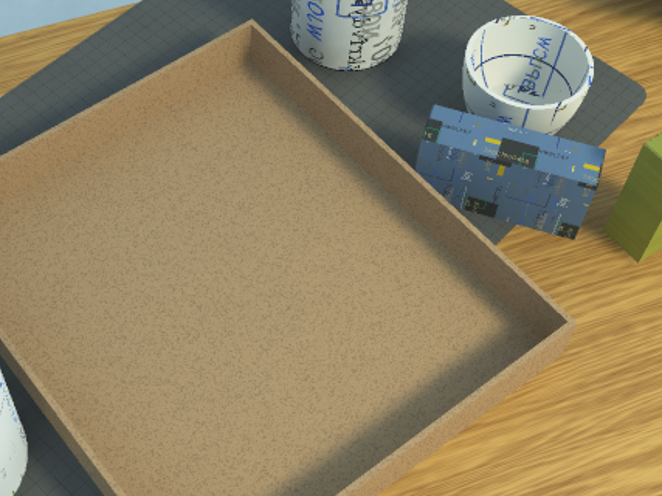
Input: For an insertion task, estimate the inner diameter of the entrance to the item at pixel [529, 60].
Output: 2.5 in
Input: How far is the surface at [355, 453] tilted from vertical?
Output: 90°
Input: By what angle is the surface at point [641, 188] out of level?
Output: 90°
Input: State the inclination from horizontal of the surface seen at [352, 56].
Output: 90°
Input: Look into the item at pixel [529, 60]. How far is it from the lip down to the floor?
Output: 1.6 in
